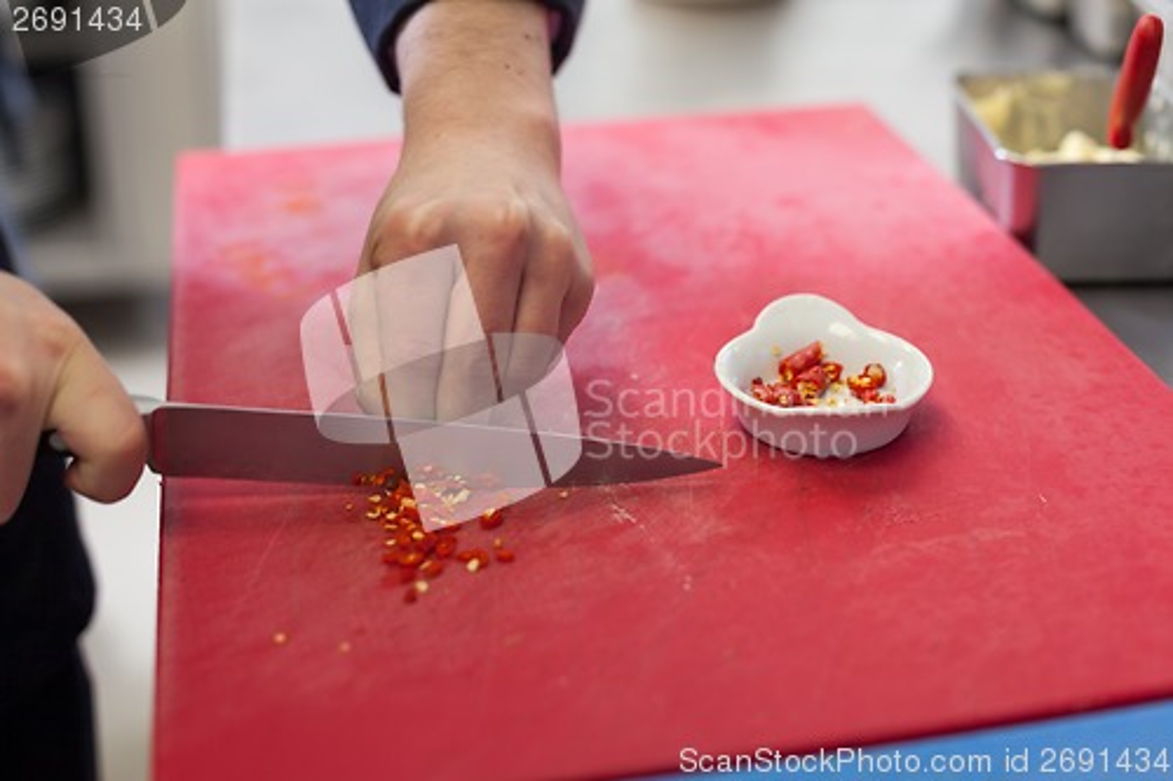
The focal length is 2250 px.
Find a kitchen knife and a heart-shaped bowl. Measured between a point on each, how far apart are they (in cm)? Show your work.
Kitchen knife: pixel (343, 460), depth ≈ 84.8 cm
Heart-shaped bowl: pixel (838, 402), depth ≈ 88.1 cm
Offset across the image ≈ 19.1 cm
Depth offset = 88.1 - 84.8 = 3.3 cm
Total distance = sqrt(offset across the image^2 + depth offset^2) = sqrt(19.1^2 + 3.3^2) = 19.4 cm
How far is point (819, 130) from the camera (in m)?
1.156
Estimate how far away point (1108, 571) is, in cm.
79.5
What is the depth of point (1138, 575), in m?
0.792
